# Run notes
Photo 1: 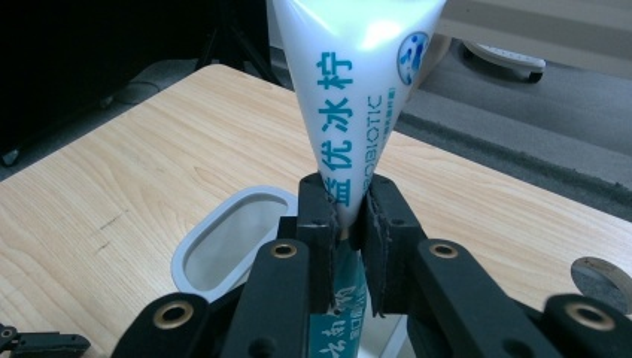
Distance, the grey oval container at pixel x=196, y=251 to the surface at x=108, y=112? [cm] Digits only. 151.9
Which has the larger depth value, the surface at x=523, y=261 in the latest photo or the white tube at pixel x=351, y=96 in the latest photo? surface at x=523, y=261 in the latest photo
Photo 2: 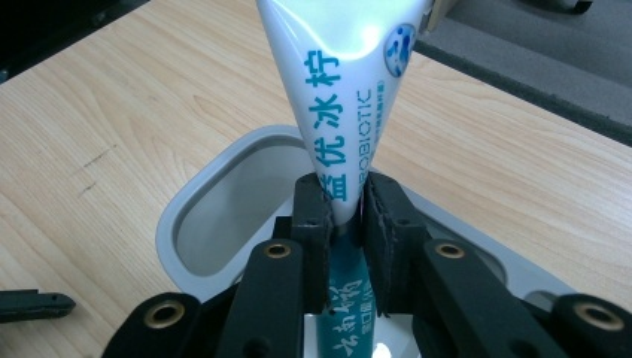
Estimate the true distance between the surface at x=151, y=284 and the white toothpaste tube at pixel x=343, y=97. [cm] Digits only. 20.5
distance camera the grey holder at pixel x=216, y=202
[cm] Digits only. 13.9
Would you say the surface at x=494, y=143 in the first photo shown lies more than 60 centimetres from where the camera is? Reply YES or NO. YES.
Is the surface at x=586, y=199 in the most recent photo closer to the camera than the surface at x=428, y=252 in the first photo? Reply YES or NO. NO.
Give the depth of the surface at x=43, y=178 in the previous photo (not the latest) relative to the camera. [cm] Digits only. 35.3
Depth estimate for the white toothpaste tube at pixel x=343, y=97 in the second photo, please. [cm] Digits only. 6.7
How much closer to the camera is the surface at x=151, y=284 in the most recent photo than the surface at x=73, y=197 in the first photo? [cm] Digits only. 12.1
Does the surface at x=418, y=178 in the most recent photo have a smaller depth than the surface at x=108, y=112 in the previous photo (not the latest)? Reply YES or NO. YES.
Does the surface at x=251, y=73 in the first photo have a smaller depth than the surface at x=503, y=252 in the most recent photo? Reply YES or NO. NO.
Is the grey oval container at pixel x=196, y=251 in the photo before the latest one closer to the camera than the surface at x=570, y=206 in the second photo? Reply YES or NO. YES.
